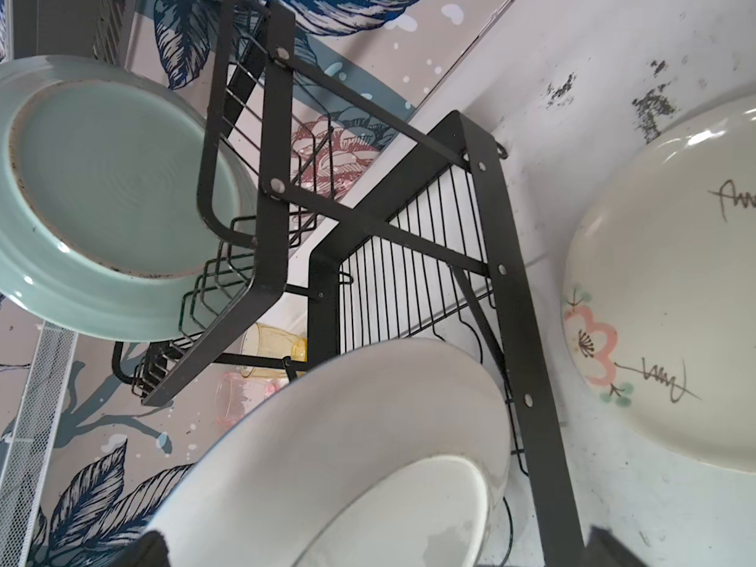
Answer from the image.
### Moving left or right — which one takes the gripper toward the pale mint plate at (63, 143)?
Left

### which way vertically in the image should the gripper go to back away from the pale mint plate at (63, 143), down or up?
Down

